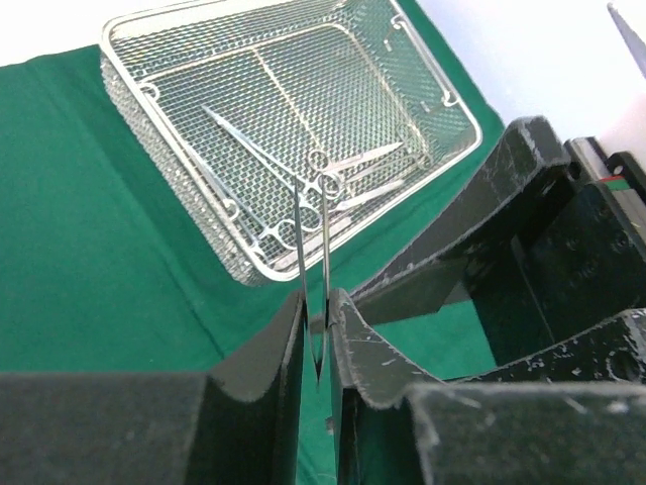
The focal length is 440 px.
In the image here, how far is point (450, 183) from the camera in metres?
0.569

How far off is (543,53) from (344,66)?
325 mm

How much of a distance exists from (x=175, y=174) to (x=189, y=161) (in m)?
0.030

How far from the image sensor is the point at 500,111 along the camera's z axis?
731 mm

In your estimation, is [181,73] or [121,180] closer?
[121,180]

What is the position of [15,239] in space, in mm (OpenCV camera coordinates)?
(-227, -2, 316)

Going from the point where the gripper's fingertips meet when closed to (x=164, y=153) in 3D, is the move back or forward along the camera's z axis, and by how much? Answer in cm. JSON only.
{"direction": "forward", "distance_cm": 19.4}

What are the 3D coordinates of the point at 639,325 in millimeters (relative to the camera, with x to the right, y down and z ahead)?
(75, 20, 103)

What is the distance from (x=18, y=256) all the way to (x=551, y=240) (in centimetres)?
34.4

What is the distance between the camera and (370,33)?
553mm

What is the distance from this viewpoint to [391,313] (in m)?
0.196

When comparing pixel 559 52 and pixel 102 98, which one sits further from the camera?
pixel 559 52

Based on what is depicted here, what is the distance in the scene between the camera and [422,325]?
47.3 centimetres

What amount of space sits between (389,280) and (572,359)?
0.236ft

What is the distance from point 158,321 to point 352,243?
20.9 cm

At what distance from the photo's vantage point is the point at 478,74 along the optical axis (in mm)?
724

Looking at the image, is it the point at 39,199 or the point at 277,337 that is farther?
the point at 39,199

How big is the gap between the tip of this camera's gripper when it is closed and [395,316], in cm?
6.3

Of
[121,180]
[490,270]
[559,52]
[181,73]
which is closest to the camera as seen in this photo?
[490,270]

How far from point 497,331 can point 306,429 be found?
9.64 inches

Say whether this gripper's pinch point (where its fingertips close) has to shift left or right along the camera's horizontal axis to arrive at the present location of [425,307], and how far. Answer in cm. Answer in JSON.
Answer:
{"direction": "right", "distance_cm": 4.9}

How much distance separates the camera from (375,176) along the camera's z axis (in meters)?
0.505

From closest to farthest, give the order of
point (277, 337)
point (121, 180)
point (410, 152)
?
point (277, 337)
point (121, 180)
point (410, 152)

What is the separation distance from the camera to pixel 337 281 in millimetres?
440

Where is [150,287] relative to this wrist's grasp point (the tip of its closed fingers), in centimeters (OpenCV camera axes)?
(-13.8, 1.7, 20.3)

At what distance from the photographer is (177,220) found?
1.244 ft

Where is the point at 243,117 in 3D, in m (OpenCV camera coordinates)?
(-0.081, -0.127, 0.442)
